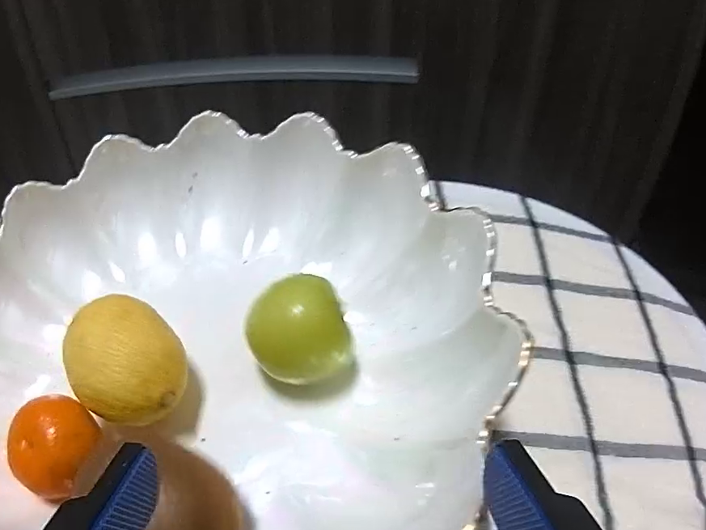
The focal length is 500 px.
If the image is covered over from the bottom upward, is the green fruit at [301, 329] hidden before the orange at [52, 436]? no
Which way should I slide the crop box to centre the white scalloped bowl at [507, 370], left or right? right
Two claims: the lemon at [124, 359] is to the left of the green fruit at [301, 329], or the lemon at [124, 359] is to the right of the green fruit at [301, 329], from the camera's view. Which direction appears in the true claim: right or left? left
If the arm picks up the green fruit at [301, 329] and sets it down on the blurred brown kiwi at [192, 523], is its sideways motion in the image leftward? yes
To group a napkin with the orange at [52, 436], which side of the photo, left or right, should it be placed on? left
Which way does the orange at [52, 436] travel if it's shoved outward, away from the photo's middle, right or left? left
